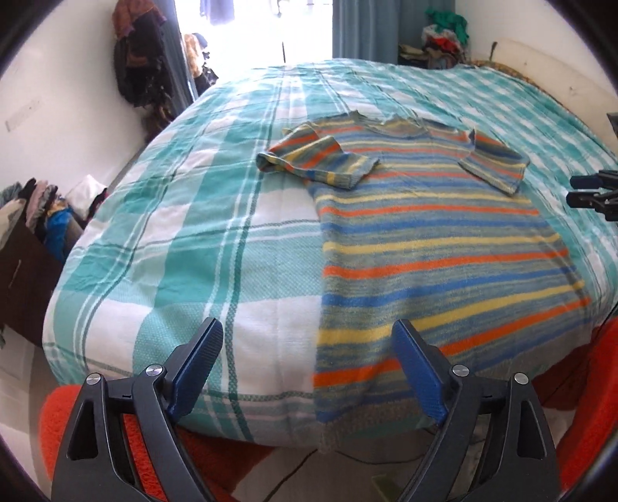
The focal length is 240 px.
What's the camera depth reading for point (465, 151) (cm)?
~35.3 centimetres.

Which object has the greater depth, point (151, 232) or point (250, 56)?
Point (250, 56).

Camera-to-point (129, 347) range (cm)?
~15.8 centimetres.

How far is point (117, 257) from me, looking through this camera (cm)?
~25.2 centimetres.

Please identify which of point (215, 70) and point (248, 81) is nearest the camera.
Point (248, 81).

